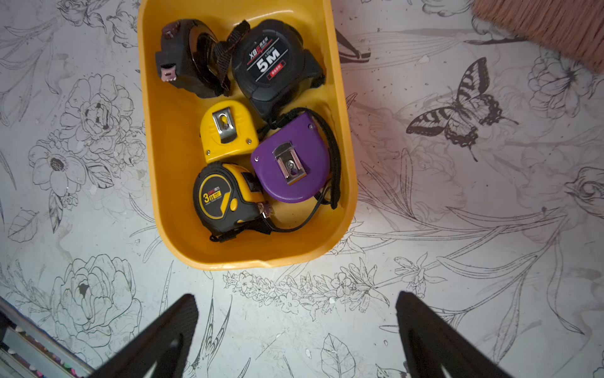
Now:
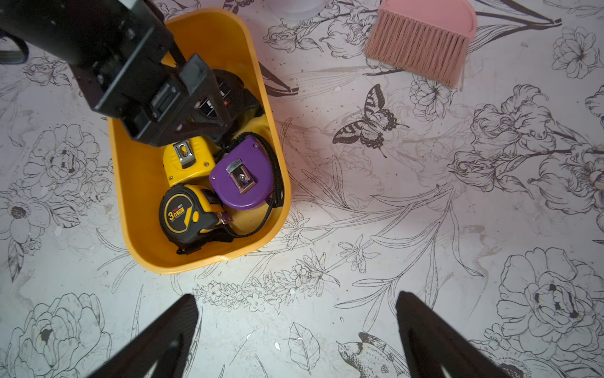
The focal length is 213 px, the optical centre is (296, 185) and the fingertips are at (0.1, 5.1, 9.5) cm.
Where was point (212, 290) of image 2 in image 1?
[243, 281]
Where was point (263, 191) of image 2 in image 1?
[315, 185]
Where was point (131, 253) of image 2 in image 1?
[161, 232]
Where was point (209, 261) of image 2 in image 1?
[246, 264]
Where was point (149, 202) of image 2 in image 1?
[183, 176]
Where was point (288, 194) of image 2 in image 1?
[353, 198]
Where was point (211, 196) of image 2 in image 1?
[252, 182]
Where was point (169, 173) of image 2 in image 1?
[206, 146]
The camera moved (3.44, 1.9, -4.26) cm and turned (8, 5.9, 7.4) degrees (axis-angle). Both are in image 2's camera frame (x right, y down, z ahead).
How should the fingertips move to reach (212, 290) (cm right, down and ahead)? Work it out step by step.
Match in image 1: (243, 281)
Lens distortion: small
Without the rotation = (243, 281) rotated by (-8, -5.9, -7.4) degrees = (230, 332)
Parallax in y = 332 - 290 = 42 px
Pixels from centre = 332 - 185 = 147 px
Depth = (focal length · move down - pixels from centre · move ahead) / parallax = (213 · 1.9 - 147 · (-4.26)) / 42 = (404.7 - (-626.22)) / 42 = 1030.92 / 42 = 24.5 cm
Right of the camera ≈ -9.7 cm
Down from the camera ≈ 11.3 cm
Offset = (right, down, depth) - fingertips = (-9.7, 11.3, 24.5) - (0.1, 5.1, 9.5) = (-9.8, 6.2, 15.0) cm
Between the fingers? no
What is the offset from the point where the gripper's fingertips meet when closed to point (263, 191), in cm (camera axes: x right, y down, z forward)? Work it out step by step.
Match in image 1: (315, 185)
Lens distortion: small
Without the rotation = (315, 185) rotated by (-8, -5.9, -7.4) degrees = (295, 214)
Parallax in x = 295 - 263 = 32 px
Pixels from centre = 295 - 296 = -1 px
Depth = (focal length · move right - pixels from centre · move ahead) / parallax = (213 · 3.44 - (-1) · (-4.26)) / 32 = (732.72 - 4.26) / 32 = 728.46 / 32 = 22.8 cm
Right of the camera = (x - centre x) · depth / focal length = (263 - 296) · 22.8 / 213 = -3.5 cm
Down from the camera = (y - centre y) · depth / focal length = (191 - 185) · 22.8 / 213 = 0.6 cm
Offset = (right, down, depth) - fingertips = (-3.5, 0.6, 22.8) - (0.1, 5.1, 9.5) = (-3.6, -4.5, 13.3) cm
Between the fingers? no
